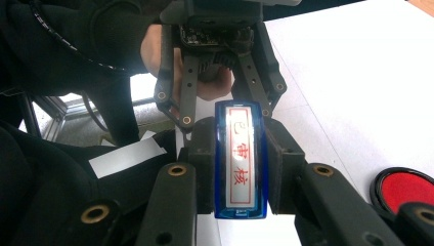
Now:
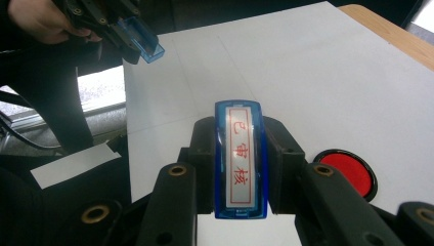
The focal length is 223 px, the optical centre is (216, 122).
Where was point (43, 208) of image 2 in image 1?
[99, 197]
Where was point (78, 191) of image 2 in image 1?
[129, 183]
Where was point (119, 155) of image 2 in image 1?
[165, 151]
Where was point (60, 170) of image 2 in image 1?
[114, 162]
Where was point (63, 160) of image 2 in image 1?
[116, 152]
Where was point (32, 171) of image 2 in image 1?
[90, 161]
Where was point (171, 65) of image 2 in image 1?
hidden
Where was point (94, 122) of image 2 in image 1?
[137, 112]
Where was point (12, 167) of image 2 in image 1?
[74, 155]
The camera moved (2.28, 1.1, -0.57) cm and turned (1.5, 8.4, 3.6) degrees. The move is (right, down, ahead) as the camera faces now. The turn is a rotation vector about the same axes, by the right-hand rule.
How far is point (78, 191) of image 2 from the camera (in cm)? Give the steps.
Same point in image 1: (129, 183)
Lens distortion: small
Corrected for the turn = (129, 183) rotated by (-1.5, -8.4, -3.6) degrees = (93, 201)
Disparity in x = 93 − 78 = 15 px
Pixels from centre = 93 − 216 = -123 px
Depth = (focal length × move right − pixels from centre × move ahead) ÷ disparity = (223 × 2.28 − (-123) × (-0.57)) ÷ 15 = (508.44 − 70.11) ÷ 15 = 438.33 ÷ 15 = 29.2 cm
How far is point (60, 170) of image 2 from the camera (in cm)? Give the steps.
Same point in image 1: (114, 162)
Lens distortion: small
Corrected for the turn = (114, 162) rotated by (-1.5, -8.4, -3.6) degrees = (74, 180)
Disparity in x = 74 − 60 = 14 px
Pixels from centre = 74 − 216 = -142 px
Depth = (focal length × move right − pixels from centre × move ahead) ÷ disparity = (223 × 2.28 − (-142) × (-0.57)) ÷ 14 = (508.44 − 80.94) ÷ 14 = 427.5 ÷ 14 = 30.5 cm
